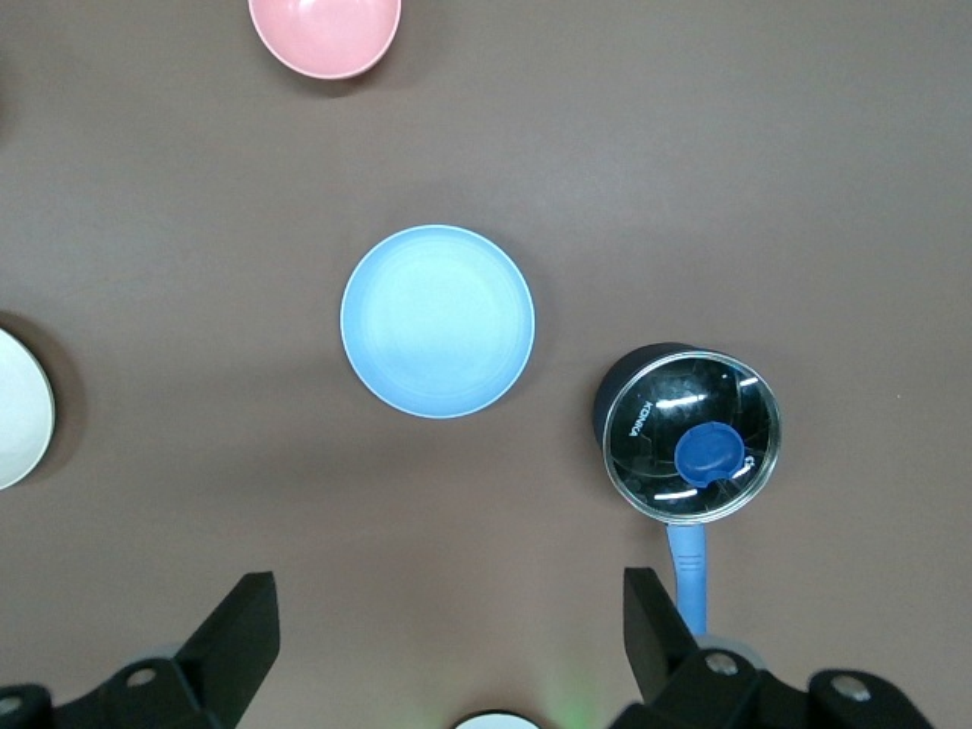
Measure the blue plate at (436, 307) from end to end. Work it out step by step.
Actual size ≈ 19.9 cm
Edge pixels: (340, 321), (533, 321)
Size in pixels = 533 - 340 = 193 px
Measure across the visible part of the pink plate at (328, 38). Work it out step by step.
Actual size ≈ 11.7 cm
Edge pixels: (263, 39), (391, 39)
Size in pixels = 391 - 263 = 128 px
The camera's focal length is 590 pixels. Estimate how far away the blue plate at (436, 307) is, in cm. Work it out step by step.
Depth = focal length * actual size / size in pixels = 590 * 19.9 / 193 = 60.8 cm
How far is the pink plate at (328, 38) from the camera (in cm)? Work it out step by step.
Depth = focal length * actual size / size in pixels = 590 * 11.7 / 128 = 53.9 cm
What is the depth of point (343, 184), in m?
0.595
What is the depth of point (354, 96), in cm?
57.9
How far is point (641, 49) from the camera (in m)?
0.571
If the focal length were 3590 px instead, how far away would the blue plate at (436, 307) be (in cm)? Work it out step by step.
Depth = focal length * actual size / size in pixels = 3590 * 19.9 / 193 = 370.2 cm
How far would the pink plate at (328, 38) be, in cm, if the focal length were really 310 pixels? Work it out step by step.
Depth = focal length * actual size / size in pixels = 310 * 11.7 / 128 = 28.3 cm
